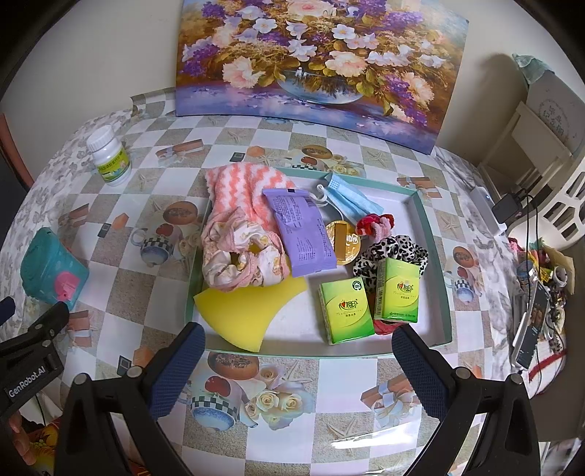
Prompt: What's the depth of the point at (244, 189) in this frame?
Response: around 9.6in

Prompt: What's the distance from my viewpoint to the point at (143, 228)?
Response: around 10.1in

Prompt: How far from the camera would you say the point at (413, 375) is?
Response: around 3.1in

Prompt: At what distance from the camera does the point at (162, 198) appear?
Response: around 11.1in

